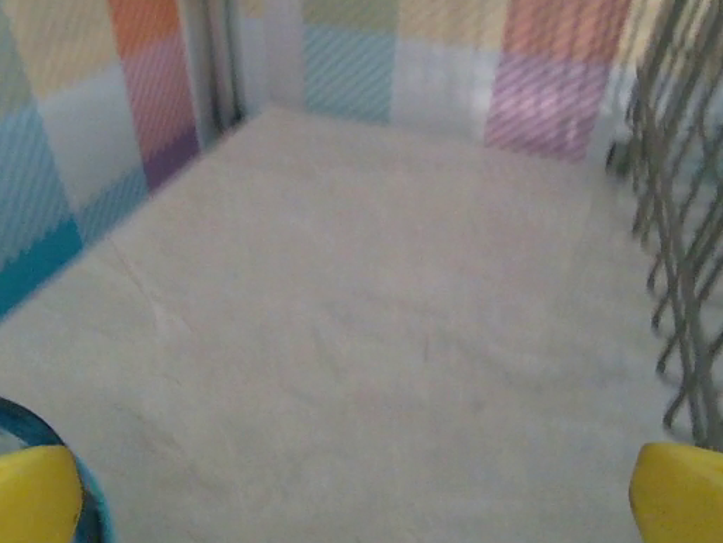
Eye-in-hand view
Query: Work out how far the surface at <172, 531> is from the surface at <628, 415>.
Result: ~21.2 cm
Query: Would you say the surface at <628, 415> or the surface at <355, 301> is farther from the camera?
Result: I'd go with the surface at <355, 301>.
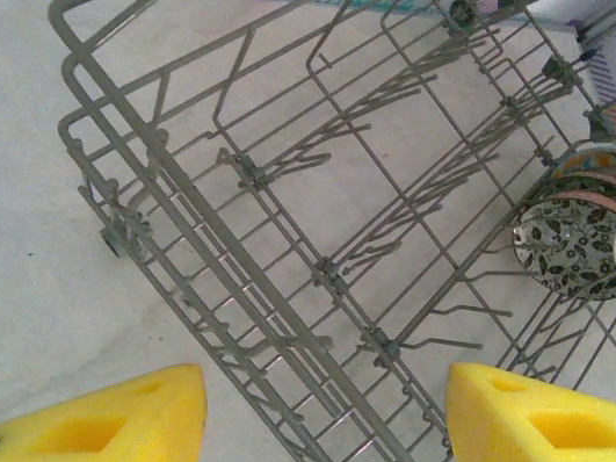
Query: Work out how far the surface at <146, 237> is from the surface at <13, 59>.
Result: ~26.4 cm
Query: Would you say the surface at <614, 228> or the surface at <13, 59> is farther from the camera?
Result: I'd go with the surface at <614, 228>.
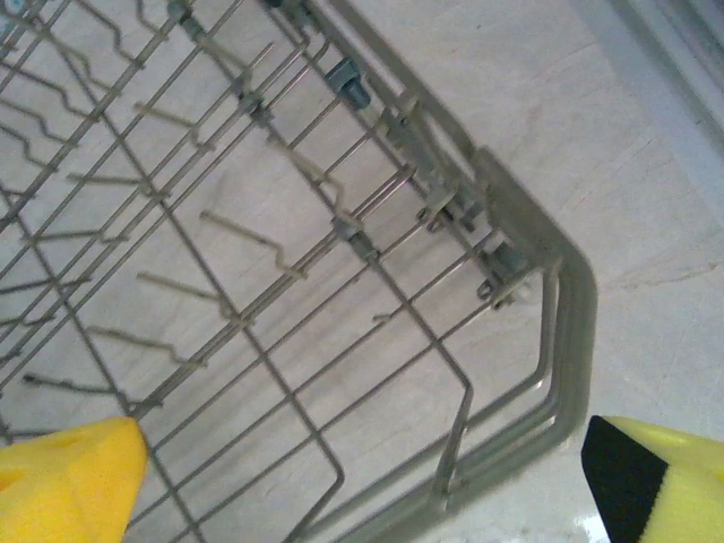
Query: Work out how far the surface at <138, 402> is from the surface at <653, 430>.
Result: ~34.0 cm
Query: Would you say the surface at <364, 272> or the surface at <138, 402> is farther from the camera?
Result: I'd go with the surface at <138, 402>.
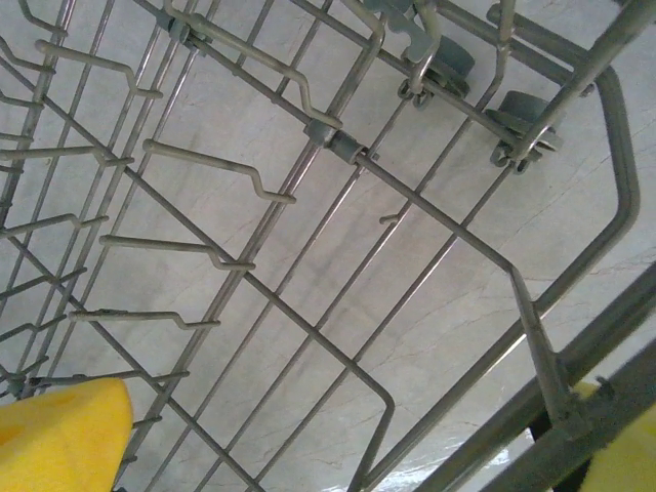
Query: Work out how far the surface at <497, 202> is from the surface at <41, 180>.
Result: ~34.4 cm
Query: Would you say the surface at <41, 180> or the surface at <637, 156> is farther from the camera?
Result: I'd go with the surface at <41, 180>.
